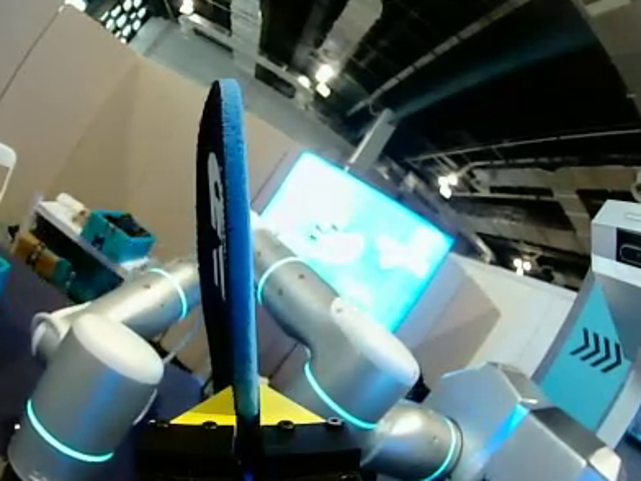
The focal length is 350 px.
What depth would a depth sensor at the camera report for the spot at pixel (403,13)? Answer in a sentence.
I'd estimate 12.7 ft.

For this image, determine the depth of the spot at pixel (89,262). Tell me briefly.
5.2 ft, roughly.

Find the depth of the spot at pixel (95,133). Answer in a sentence.
I'd say 7.2 ft.

Tell me how far into the scene the spot at pixel (18,130) sits, measured from the camera. Answer in a sentence.
It's about 5.5 ft away.

Estimate how far the spot at pixel (159,121) lies from the spot at pixel (95,133) in the physical scene. Tell me briefly.
1.8 ft

Give the depth of the spot at pixel (389,311) relative to the camera. Answer in a sentence.
It's 5.9 ft away.

From the camera's point of view, which is nearer: the spot at pixel (411,224) or the spot at pixel (159,121)? Answer in a sentence.
The spot at pixel (411,224) is closest.

